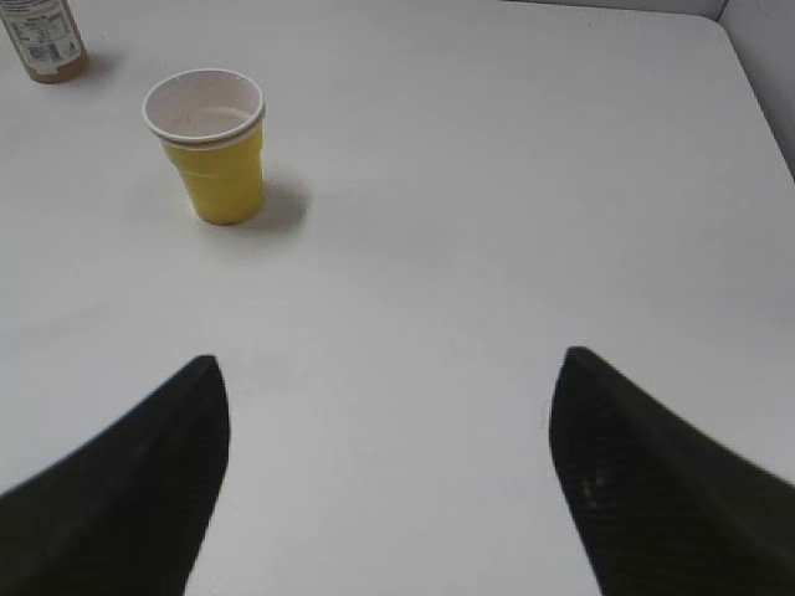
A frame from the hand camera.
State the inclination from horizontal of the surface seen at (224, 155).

83 deg.

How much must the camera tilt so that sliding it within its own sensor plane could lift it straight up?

55 deg.

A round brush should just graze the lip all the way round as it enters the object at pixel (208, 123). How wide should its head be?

7 centimeters.

